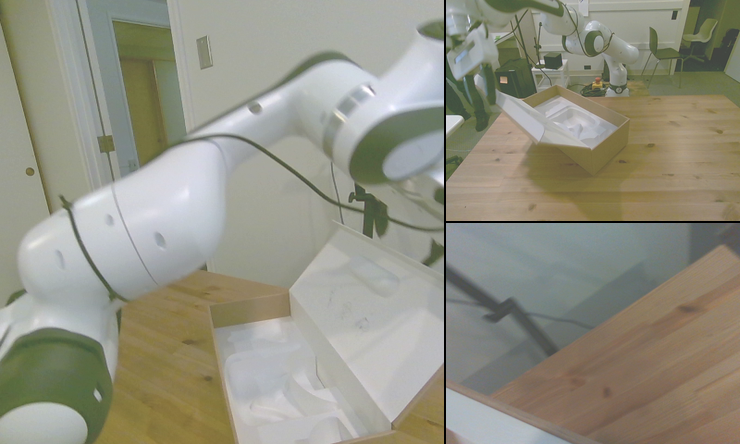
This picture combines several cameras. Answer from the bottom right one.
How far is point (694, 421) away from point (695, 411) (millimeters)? ~13mm
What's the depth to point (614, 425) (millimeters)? I'd estimate 438mm.
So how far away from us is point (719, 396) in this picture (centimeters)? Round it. Around 39cm.
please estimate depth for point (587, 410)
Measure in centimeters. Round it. Estimated at 47cm.
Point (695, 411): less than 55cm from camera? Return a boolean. True
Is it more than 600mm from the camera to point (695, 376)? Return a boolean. False
